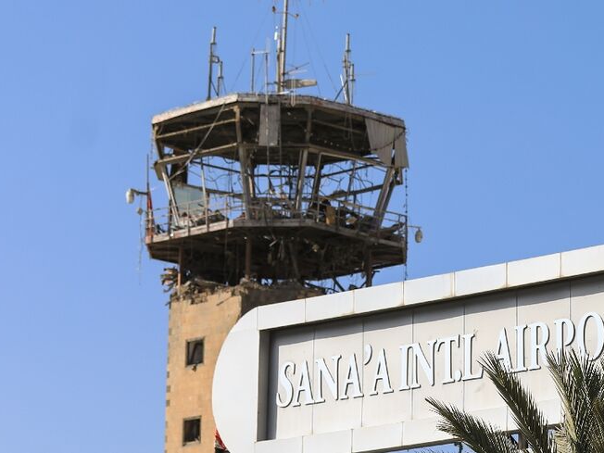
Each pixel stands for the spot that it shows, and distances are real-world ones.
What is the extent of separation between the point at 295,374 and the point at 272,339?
4.47ft

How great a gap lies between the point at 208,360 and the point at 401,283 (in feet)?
95.2

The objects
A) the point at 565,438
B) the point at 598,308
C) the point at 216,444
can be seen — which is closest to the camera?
the point at 565,438

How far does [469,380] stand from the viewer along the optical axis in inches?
1931

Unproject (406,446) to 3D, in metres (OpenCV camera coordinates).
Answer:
(2.46, 5.19, 49.34)

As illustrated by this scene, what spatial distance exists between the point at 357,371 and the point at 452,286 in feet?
12.8

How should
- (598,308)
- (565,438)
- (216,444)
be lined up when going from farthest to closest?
(216,444) > (598,308) > (565,438)

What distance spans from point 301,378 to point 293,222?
1060 inches

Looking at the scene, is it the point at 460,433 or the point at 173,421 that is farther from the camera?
the point at 173,421

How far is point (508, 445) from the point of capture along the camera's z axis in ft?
126

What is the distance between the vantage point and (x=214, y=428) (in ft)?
252

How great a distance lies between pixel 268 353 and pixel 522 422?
1694 centimetres

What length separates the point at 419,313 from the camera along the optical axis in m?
50.6

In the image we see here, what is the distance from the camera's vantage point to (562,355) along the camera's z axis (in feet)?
125

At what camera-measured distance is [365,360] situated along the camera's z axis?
51.6 m

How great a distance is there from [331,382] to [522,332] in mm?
6204

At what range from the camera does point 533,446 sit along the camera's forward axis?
3790 centimetres

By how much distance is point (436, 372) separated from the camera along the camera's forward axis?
49.7 metres

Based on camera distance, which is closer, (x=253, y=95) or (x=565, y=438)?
(x=565, y=438)

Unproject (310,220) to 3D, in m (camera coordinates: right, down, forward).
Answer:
(0.34, -0.21, 79.81)

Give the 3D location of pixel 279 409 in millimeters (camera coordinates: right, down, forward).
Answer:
(-581, 4695, 53407)

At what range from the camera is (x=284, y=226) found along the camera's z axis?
7956 cm

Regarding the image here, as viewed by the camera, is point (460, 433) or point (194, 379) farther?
point (194, 379)
